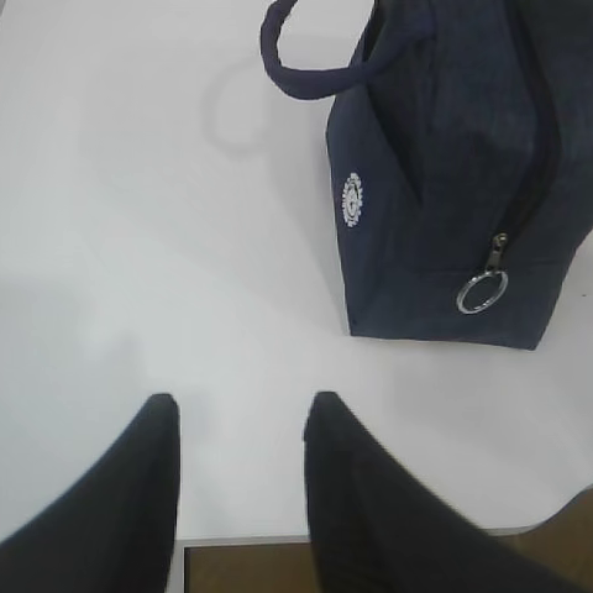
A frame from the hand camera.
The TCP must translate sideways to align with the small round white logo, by 7 centimetres right.
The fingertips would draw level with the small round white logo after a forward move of 29 centimetres.
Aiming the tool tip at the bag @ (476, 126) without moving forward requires 11 centimetres right and 4 centimetres up.
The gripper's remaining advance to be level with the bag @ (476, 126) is 19 centimetres.
